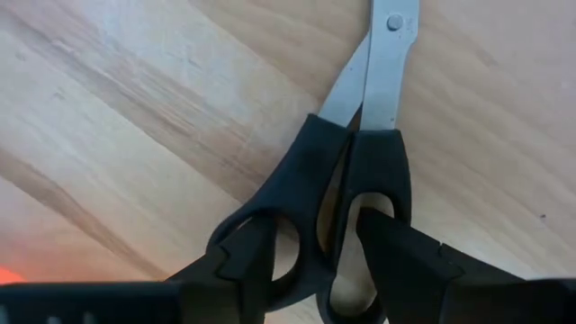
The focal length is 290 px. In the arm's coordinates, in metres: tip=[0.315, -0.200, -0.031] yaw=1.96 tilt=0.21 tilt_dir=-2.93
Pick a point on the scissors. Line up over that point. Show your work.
Scissors: pixel (361, 154)
Where the gripper would land: (317, 215)
Offset right in the picture: about 0.010 m
Offset up in the picture: about 0.025 m
Picture right, in the arm's axes = (cos(yaw), sin(yaw)) = (cos(1.96), sin(1.96)) = (-0.379, 0.925)
Picture up, in the arm's axes = (-sin(yaw), cos(yaw)) = (-0.925, -0.379)
Move = offset right * picture right + offset up * picture up = 0.010 * (-0.379, 0.925) + 0.025 * (-0.925, -0.379) = (-0.027, 0.000) m
Target = tip + move = (0.315, -0.200) + (-0.027, 0.000) = (0.288, -0.200) m
Length of the move = sqrt((-0.027)^2 + 0.000^2) = 0.027 m
Lined up before moving (within 0.02 m)? 0.027 >= 0.02, so no
